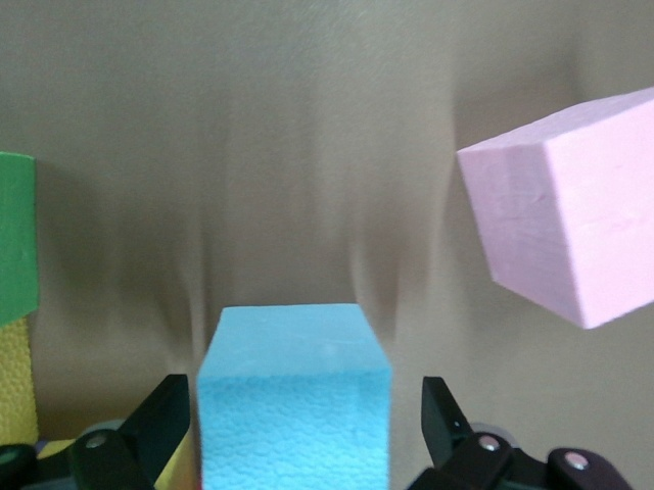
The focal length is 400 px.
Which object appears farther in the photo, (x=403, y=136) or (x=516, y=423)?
(x=516, y=423)

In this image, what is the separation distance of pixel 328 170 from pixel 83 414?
0.492 feet

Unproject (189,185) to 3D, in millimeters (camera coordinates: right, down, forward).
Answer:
(-57, -26, 159)

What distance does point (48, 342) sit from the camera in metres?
0.164

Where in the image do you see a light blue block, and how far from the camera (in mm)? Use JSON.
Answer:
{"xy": [294, 399], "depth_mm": 112}

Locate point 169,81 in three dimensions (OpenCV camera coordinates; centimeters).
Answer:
(-6.2, -6.5, 15.2)

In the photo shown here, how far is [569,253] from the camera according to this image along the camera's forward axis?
12.1 cm

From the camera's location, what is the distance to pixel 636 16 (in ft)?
0.556

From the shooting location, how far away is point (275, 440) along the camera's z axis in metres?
0.113

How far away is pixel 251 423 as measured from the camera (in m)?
0.111

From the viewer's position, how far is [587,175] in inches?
4.59

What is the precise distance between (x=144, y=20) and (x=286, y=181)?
0.079m

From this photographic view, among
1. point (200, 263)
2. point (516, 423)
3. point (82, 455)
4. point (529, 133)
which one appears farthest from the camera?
point (516, 423)

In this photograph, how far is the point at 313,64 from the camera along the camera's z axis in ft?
0.515

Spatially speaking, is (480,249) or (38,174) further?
(480,249)

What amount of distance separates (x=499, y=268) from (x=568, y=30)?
106 mm

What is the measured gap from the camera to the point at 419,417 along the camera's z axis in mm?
191

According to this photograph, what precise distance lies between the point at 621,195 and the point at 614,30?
0.099 m
